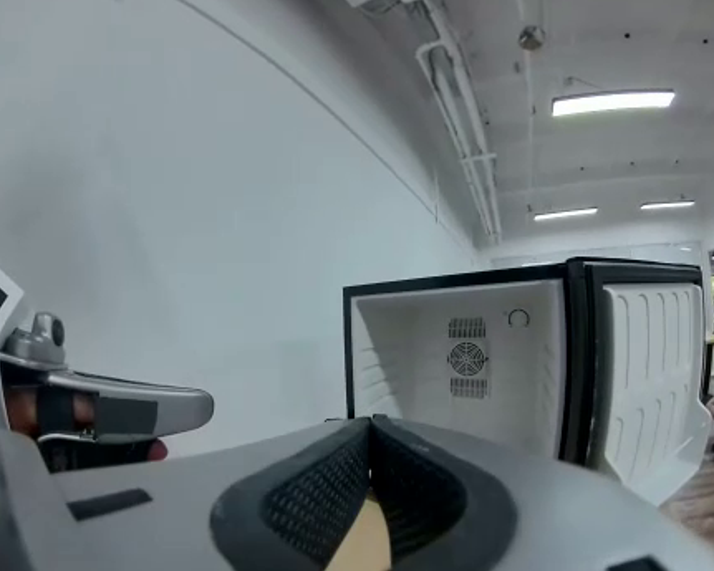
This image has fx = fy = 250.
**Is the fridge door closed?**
No, the fridge door is open.

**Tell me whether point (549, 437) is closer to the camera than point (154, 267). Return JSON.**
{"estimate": true}

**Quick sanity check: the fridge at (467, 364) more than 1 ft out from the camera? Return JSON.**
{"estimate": true}

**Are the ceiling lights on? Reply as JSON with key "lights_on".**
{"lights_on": true}

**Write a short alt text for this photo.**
A gripper's view of an empty fridge with its door open beside a plain white wall.

